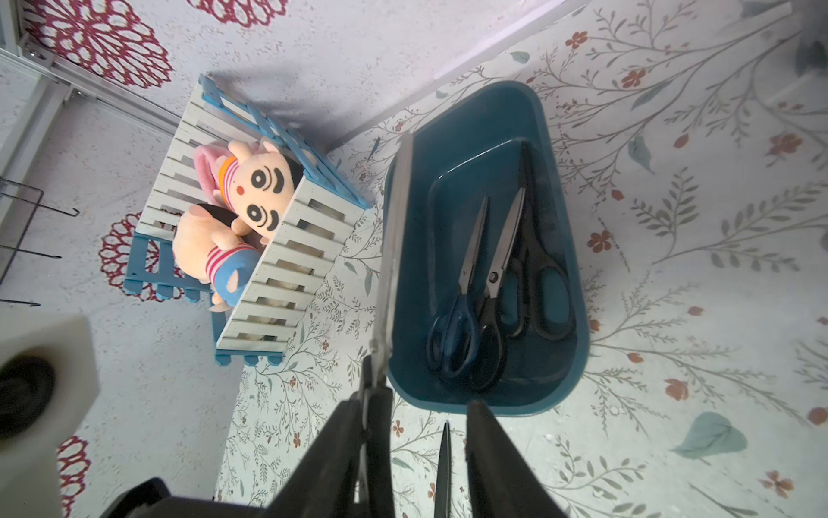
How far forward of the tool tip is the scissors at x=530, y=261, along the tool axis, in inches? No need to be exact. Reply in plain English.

Along where the gripper points, the separation between its tips and the scissors at x=530, y=261 is 6 in.

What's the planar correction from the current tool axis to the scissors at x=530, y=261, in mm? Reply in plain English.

To center the scissors at x=530, y=261 on the tool axis, the gripper moves 104 mm to the right and 31 mm down.

